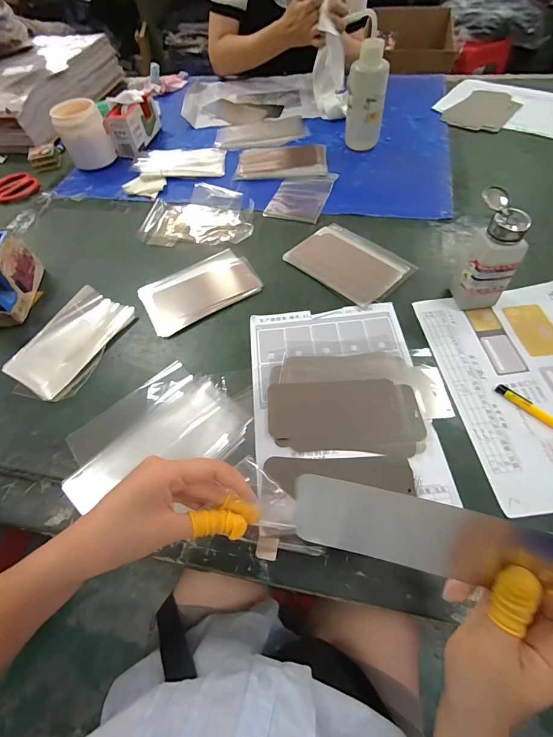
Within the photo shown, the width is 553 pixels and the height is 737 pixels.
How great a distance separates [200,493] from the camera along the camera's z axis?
0.273 m

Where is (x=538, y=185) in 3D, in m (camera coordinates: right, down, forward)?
(0.469, -0.329, 0.622)

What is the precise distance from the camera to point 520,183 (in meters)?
0.631

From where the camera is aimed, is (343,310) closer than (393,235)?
Yes

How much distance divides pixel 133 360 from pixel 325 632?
45.1 centimetres

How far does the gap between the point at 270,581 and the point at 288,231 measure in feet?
1.720

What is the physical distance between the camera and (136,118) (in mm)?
753

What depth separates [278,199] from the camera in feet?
2.165

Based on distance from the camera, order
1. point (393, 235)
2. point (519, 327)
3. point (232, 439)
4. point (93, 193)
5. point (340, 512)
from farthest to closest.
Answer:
point (93, 193)
point (393, 235)
point (519, 327)
point (232, 439)
point (340, 512)

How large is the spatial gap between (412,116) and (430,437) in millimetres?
783

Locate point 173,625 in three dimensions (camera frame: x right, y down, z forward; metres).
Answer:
(-0.134, 0.334, 0.450)

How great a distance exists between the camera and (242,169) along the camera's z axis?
0.722 meters

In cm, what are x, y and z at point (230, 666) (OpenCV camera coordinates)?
(-3.8, 24.7, 28.7)

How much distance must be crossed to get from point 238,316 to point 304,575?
339 millimetres

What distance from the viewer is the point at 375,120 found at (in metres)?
0.685

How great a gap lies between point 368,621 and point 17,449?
19.44 inches

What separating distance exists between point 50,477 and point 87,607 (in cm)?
85.3

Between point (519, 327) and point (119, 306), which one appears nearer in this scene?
point (519, 327)

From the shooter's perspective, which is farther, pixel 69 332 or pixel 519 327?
pixel 69 332

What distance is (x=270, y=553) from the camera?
0.356 m

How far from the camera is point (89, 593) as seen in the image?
1.011 meters

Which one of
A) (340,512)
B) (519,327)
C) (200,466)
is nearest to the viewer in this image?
(200,466)

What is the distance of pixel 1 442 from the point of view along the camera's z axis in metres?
0.434
